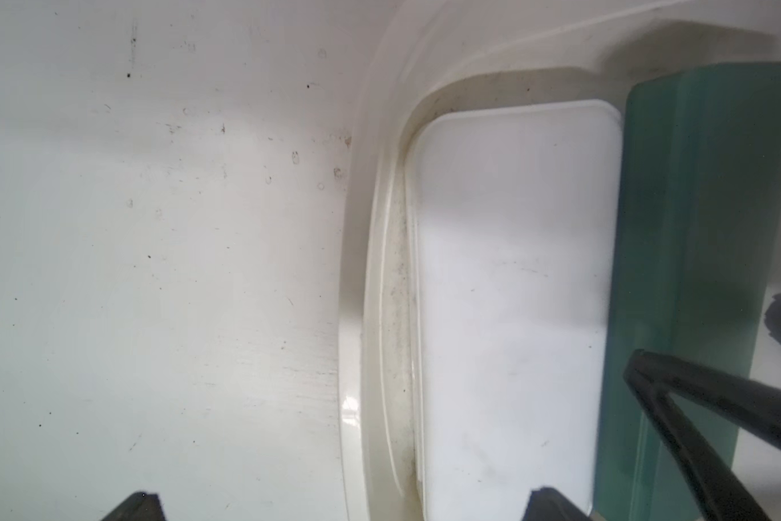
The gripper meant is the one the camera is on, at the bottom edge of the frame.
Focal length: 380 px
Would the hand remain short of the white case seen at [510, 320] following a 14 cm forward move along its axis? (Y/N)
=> N
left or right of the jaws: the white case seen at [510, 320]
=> Right, I think.
